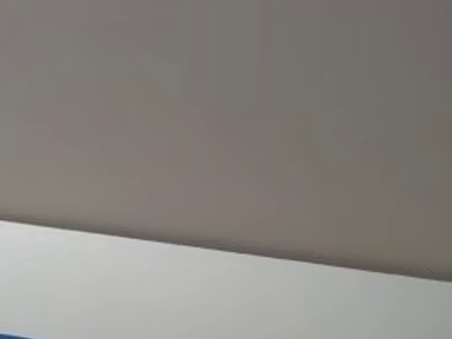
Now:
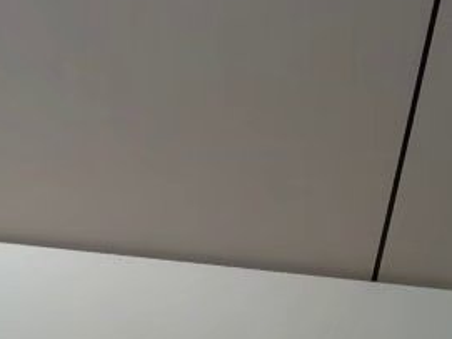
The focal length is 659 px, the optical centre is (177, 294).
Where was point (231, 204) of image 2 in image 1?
[328, 200]
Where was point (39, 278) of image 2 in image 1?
[128, 270]
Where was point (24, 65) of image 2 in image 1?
[122, 52]
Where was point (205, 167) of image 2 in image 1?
[304, 161]
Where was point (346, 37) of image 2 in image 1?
out of view
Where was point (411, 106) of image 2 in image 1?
out of view
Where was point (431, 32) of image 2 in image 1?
out of view
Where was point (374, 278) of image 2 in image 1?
out of view
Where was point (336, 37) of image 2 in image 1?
out of view
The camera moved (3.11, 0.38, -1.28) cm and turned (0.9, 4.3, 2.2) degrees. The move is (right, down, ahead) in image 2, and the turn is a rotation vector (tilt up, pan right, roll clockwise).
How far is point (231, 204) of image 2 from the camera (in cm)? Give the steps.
Same point in image 1: (328, 200)
Lens distortion: small
Without the rotation = (328, 200) rotated by (-0.9, -4.3, -2.2) degrees = (273, 207)
Parallax in x = 273 − 231 = 42 px
Pixels from centre = 273 − 177 = 96 px
Depth = (focal length × move right − pixels from centre × move ahead) / parallax = (659 × 3.11 − 96 × (-1.28)) / 42 = (2049.49 − (-122.88)) / 42 = 2172.37 / 42 = 51.7 cm
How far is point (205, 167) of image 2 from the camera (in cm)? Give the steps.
Same point in image 1: (304, 161)
Lens distortion: small
Without the rotation = (304, 161) rotated by (-0.9, -4.3, -2.2) degrees = (248, 169)
Parallax in x = 248 − 205 = 43 px
Pixels from centre = 248 − 177 = 71 px
Depth = (focal length × move right − pixels from centre × move ahead) / parallax = (659 × 3.11 − 71 × (-1.28)) / 43 = (2049.49 − (-90.88)) / 43 = 2140.37 / 43 = 49.8 cm
